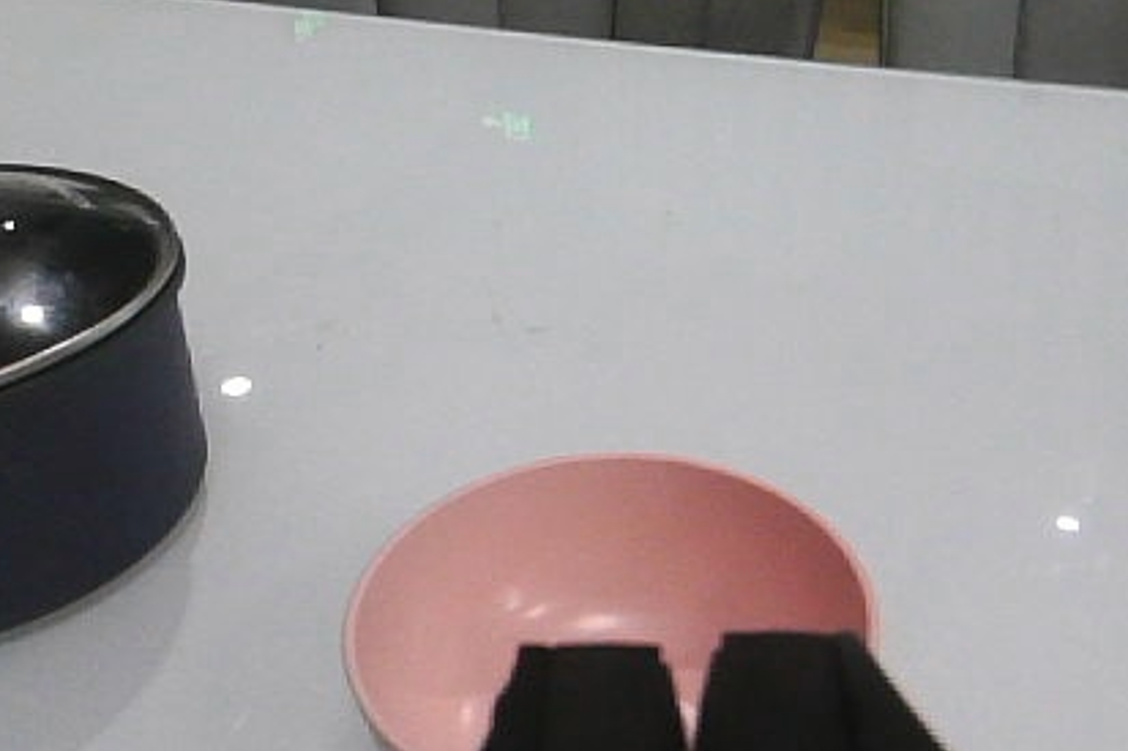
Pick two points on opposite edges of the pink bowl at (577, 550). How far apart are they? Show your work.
Physical size ≈ 14.0 cm
Opposite edges: (351, 676), (829, 529)
Size in pixels = sqrt((829 - 351)^2 + (676 - 529)^2) = 500 px
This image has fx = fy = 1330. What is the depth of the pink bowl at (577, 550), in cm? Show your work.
Distance = focal length * physical size / size in pixels = 1330 * 14.0 / 500 = 37.2 cm
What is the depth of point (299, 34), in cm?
95.3
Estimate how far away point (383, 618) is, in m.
0.36
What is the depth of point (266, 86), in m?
0.86
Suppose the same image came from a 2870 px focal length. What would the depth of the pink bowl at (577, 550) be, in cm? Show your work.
Distance = focal length * physical size / size in pixels = 2870 * 14.0 / 500 = 80.4 cm
